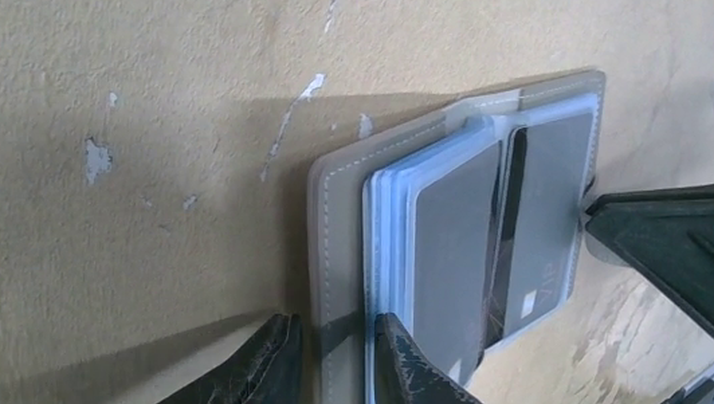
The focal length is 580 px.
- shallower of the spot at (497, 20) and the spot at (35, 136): the spot at (35, 136)
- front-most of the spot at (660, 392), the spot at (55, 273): the spot at (55, 273)
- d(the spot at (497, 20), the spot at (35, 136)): 5.3 inches
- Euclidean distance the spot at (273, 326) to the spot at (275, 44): 2.5 inches
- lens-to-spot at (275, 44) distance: 5.3 inches
